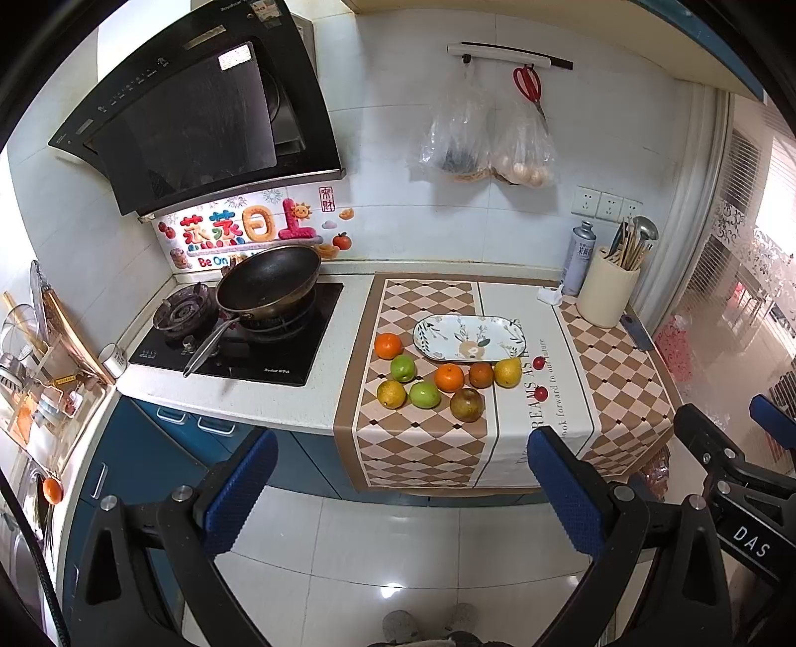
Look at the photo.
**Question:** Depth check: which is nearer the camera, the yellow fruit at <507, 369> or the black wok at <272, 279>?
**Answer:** The yellow fruit is closer to the camera.

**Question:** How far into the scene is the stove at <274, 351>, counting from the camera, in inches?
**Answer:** Approximately 29.2 inches.

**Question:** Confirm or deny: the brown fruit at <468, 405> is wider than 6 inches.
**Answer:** No.

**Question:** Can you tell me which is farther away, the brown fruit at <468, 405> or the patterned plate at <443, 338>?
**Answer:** The patterned plate is farther.

